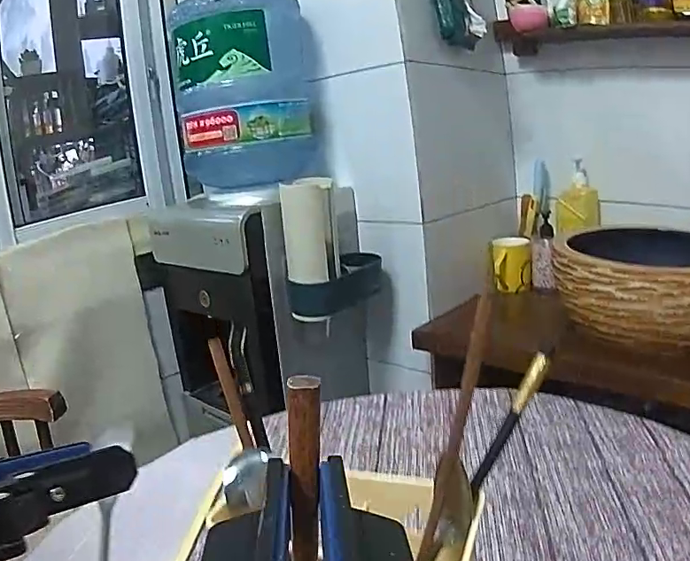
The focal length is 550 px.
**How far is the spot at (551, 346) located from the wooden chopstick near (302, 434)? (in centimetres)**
My estimate is 79.4 cm.

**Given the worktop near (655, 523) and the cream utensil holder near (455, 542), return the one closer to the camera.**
Looks like the cream utensil holder.

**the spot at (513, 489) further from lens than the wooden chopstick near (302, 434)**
yes

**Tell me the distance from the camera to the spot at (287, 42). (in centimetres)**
The spot at (287, 42) sits about 94.1 cm away.

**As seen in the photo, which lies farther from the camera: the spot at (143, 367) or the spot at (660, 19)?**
The spot at (143, 367).

